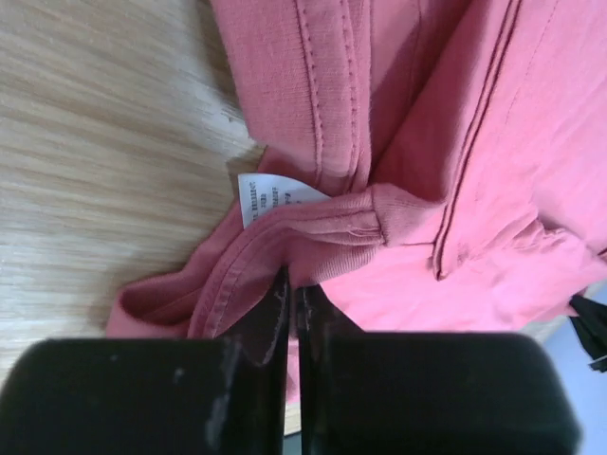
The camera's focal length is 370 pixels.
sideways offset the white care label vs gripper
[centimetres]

left by 1.0

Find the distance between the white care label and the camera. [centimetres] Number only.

12.0

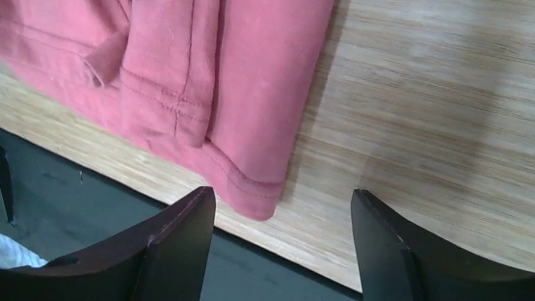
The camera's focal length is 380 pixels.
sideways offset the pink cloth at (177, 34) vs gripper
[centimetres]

left by 4.1

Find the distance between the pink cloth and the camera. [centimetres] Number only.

14.9

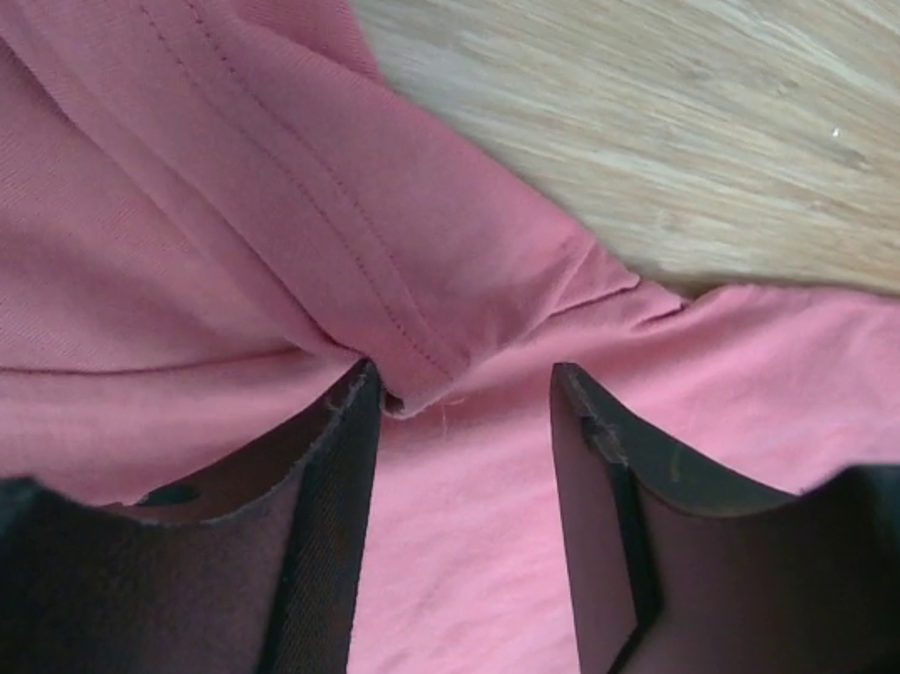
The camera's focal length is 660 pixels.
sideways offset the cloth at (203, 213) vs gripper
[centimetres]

left by 5.1

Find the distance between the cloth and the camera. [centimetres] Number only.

12.7

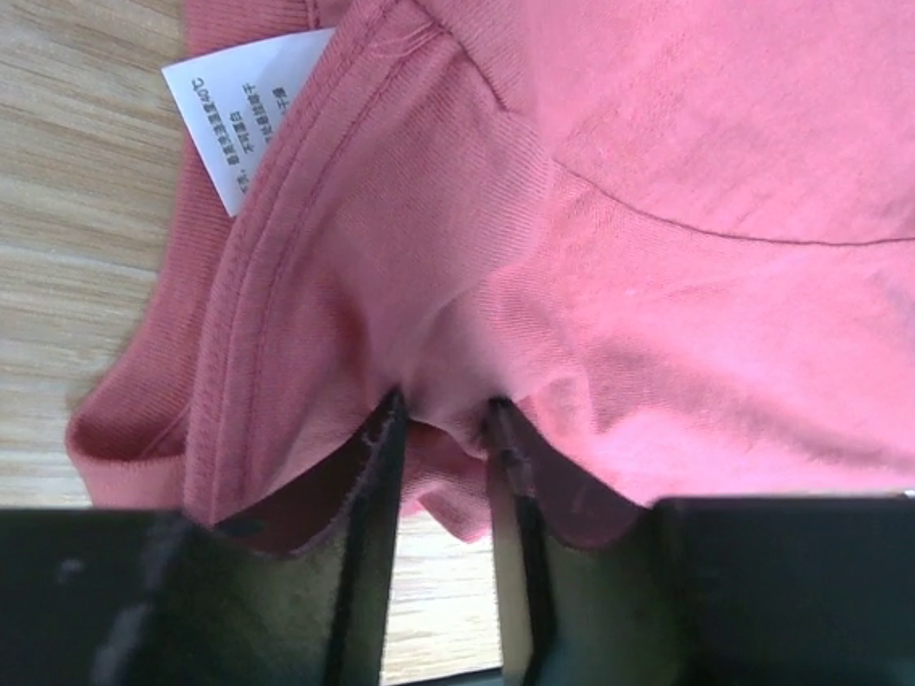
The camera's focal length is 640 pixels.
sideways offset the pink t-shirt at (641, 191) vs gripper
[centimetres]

right by 4.4

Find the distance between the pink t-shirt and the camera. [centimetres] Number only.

14.3

